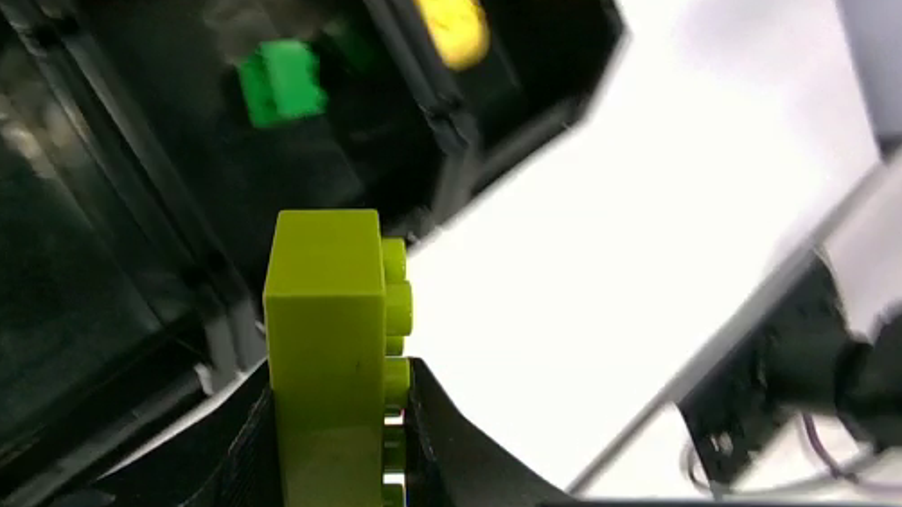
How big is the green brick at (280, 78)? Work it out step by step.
Actual size ≈ 3.4 cm
Edge pixels: (271, 41), (291, 120)
Size in the image = √((291 - 271)² + (120 - 41)²) = 81 px
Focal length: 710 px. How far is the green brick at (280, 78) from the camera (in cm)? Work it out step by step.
Distance from the camera = focal length × actual size / size in the image = 710 × 3.4 / 81 = 29.8 cm
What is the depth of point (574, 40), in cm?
36.1
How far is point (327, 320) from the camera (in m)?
0.109
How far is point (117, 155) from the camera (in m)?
0.228
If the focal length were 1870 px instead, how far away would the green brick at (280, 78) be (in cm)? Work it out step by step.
Distance from the camera = focal length × actual size / size in the image = 1870 × 3.4 / 81 = 78.5 cm
